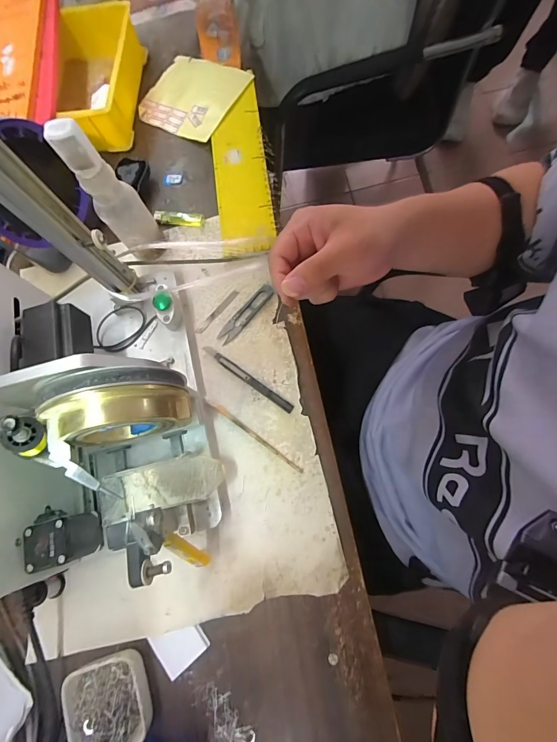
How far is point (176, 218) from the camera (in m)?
0.524
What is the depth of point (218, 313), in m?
0.485
